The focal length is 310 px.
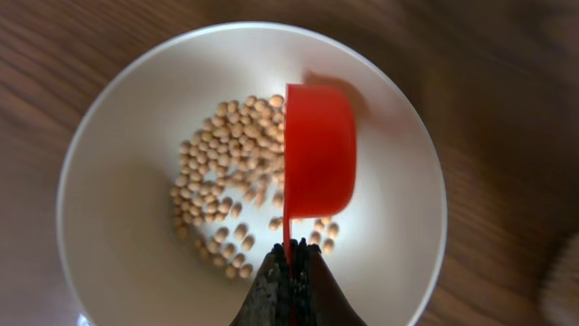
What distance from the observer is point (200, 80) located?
0.157m

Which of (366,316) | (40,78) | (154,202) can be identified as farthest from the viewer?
(40,78)

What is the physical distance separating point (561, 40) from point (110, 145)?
1.062 ft

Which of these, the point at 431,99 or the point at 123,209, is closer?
the point at 123,209

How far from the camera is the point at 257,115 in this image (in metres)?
0.189

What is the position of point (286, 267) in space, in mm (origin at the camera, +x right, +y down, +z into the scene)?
(-1, 29, 86)

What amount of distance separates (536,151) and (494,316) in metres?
0.135

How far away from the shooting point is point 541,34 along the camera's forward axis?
24.3cm

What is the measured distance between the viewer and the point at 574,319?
0.213 metres

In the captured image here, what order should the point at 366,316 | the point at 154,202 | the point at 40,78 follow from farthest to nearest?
the point at 40,78
the point at 154,202
the point at 366,316

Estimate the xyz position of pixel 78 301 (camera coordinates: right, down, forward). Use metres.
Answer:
(-0.090, 0.059, 0.129)

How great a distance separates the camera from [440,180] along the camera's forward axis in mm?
133

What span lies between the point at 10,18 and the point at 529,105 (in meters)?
0.399

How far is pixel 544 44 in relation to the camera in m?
0.244

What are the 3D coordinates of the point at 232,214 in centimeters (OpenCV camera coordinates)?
(-3.6, 3.2, 19.5)

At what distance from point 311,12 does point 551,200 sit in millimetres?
238

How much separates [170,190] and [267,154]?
64 mm

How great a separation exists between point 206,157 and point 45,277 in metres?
0.166

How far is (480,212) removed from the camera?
0.244 meters

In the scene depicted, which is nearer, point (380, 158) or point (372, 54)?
point (380, 158)

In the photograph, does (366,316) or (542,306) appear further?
(542,306)

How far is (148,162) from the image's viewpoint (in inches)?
6.86

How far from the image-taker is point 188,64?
0.142 metres
